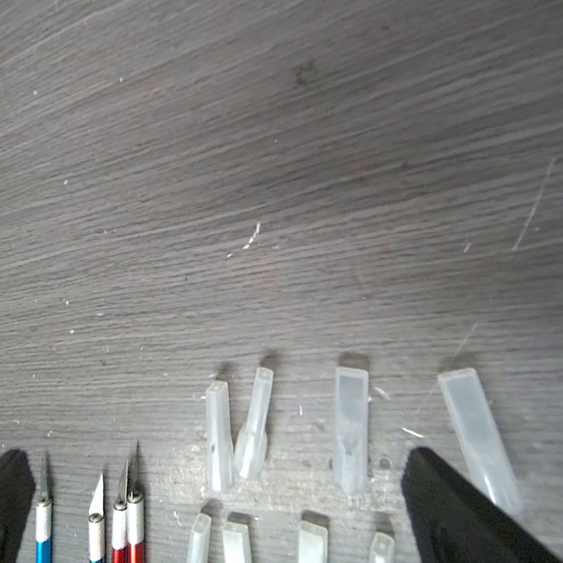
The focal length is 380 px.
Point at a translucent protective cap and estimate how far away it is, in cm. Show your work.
Pixel: (250, 451)
Edges: (244, 478), (268, 368)
Apparent size = sqrt((268 - 244)^2 + (478 - 368)^2) = 113 px
Real size: about 4.8 cm
Depth = focal length * real size / apparent size = 380 * 4.8 / 113 = 16.1 cm
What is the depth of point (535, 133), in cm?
11.9
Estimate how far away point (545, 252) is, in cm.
12.1
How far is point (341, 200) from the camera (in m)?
0.144
